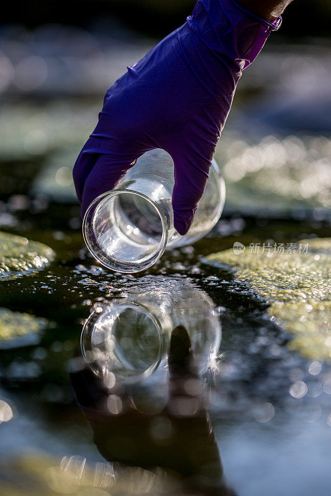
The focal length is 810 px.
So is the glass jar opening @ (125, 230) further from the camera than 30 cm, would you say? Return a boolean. true
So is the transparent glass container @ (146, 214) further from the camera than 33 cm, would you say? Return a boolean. true
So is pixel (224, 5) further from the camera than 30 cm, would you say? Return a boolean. true
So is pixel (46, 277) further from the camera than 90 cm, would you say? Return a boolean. false
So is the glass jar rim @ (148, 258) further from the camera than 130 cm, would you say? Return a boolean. false
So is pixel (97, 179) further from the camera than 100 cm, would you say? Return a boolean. false
